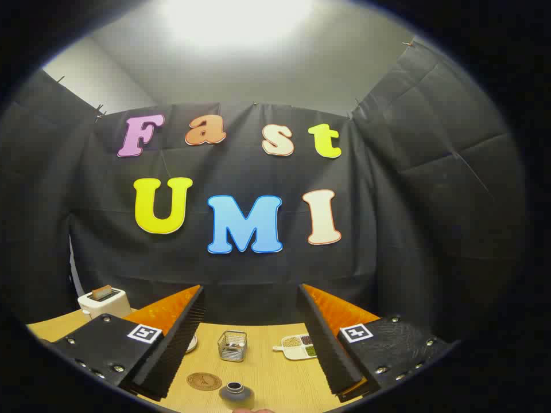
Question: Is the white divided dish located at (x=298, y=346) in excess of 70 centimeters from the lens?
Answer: no

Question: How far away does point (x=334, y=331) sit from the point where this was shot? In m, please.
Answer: 0.08 meters

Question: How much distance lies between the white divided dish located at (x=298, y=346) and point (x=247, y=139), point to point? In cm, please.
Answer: 106 centimeters

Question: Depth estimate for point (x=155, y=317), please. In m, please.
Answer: 0.08 meters

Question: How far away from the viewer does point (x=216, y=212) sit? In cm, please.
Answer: 79 centimeters

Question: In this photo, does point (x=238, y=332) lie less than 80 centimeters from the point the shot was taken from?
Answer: yes

